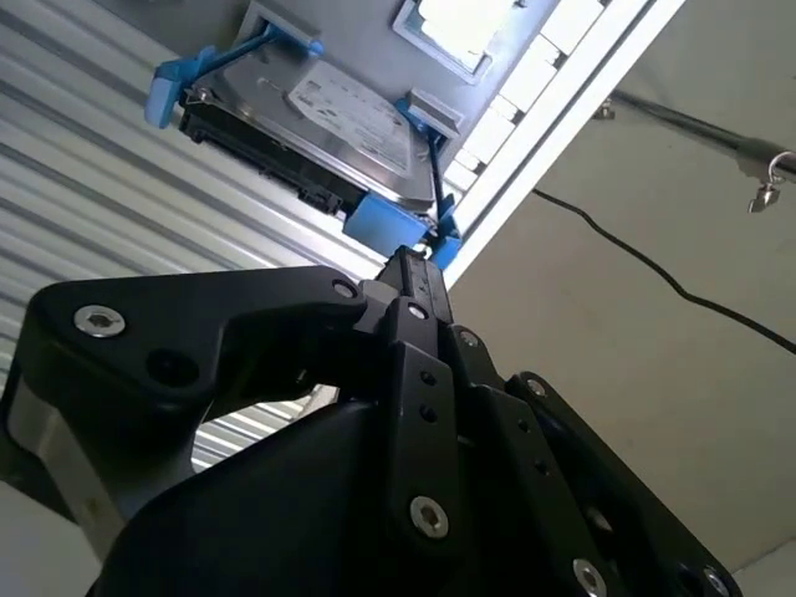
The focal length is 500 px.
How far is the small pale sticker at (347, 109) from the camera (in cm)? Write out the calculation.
True span ~ 5.8 cm
Edges: (301, 80), (409, 148)
Span in pixels = sqrt((409 - 301)**2 + (148 - 80)**2) = 128 px
Distance = focal length * true span / span in pixels = 500 * 5.8 / 128 = 22.7 cm
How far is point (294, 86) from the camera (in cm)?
20.9
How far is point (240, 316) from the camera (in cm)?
8.8
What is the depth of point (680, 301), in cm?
134.5
